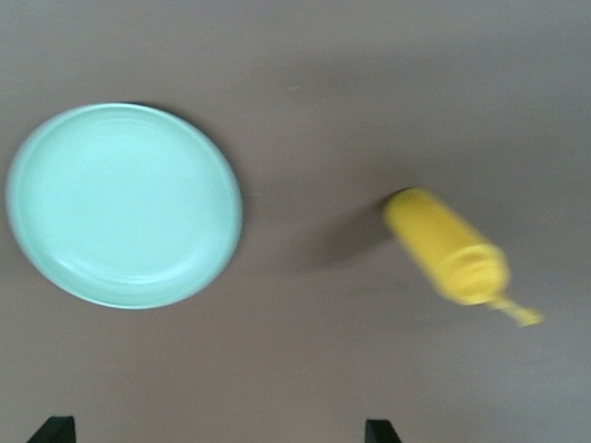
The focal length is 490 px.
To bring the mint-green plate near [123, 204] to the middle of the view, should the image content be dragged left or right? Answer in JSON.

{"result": "right"}

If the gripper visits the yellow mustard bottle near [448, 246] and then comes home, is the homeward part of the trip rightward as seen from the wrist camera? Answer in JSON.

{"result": "no"}

